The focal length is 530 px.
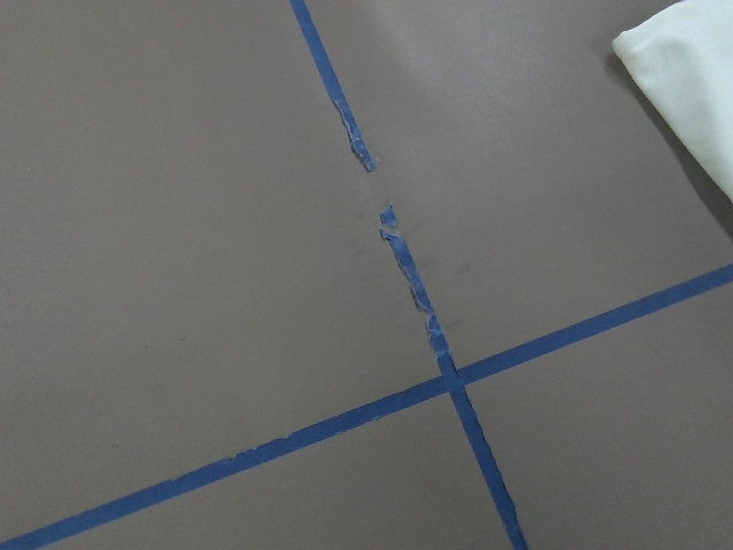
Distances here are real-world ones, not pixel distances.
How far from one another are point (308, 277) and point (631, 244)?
7.96 inches

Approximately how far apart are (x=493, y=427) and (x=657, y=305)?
126 millimetres

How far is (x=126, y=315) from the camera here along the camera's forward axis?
327 mm

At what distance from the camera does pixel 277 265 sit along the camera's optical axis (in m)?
0.334

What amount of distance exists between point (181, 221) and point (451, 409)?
0.205m

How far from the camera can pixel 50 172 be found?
355 mm

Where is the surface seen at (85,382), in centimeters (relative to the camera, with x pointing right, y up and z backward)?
(-16.7, -6.2, -31.6)

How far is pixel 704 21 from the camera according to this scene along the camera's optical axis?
37.4cm

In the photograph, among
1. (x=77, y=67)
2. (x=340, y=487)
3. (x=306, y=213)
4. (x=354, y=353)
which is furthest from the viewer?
(x=77, y=67)

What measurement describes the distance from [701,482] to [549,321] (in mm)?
119

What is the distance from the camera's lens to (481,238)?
0.335 m

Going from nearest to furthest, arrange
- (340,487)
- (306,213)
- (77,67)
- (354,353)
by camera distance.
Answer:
(340,487) < (354,353) < (306,213) < (77,67)

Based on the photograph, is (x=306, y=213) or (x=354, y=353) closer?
(x=354, y=353)

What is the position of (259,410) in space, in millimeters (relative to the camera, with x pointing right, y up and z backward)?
(-62, -77, -310)

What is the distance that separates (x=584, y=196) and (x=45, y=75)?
0.381 m

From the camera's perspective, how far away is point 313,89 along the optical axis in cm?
36.8

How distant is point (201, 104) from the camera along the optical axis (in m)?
0.367

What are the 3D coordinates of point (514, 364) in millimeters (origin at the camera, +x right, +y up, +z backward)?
(87, -51, -314)

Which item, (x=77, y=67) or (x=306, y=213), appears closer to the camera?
(x=306, y=213)

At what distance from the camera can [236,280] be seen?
0.332 meters

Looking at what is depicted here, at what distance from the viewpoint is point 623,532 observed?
11.31 inches

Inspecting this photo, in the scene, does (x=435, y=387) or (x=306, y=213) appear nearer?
(x=435, y=387)

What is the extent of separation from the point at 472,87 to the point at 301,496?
283mm
